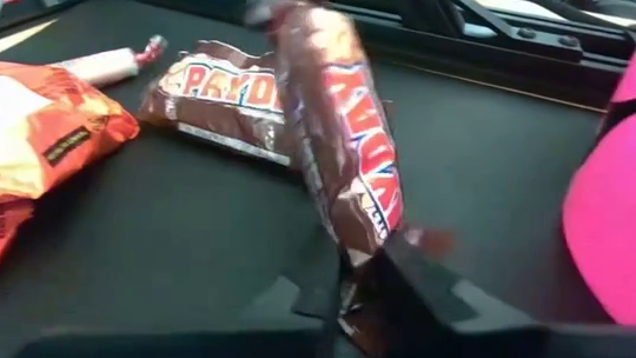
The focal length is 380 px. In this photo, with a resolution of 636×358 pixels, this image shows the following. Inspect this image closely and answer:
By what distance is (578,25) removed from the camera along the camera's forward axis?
0.190 m

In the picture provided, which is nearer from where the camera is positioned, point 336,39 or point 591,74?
point 336,39

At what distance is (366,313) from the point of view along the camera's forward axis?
0.302 ft

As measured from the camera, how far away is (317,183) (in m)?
0.095

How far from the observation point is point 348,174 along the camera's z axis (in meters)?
0.091

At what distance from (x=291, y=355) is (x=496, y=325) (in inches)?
1.40

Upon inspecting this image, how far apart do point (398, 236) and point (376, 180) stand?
0.017 m

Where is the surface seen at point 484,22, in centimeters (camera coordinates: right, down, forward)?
(8.4, -7.9, 19.1)

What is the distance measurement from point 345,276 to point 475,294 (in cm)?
3.3

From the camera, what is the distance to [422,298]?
67mm

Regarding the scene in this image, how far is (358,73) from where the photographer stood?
0.096m

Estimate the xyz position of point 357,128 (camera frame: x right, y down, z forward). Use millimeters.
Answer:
(10, -12, 93)

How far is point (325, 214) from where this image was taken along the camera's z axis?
94mm

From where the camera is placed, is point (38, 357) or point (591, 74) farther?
point (591, 74)

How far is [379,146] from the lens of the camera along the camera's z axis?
0.095 m

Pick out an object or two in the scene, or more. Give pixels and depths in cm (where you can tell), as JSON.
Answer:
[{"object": "dark brown candy bar", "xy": [339, 143], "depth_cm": 9.2}, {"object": "orange packet", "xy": [15, 143]}, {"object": "PayDay bar", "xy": [222, 95]}]
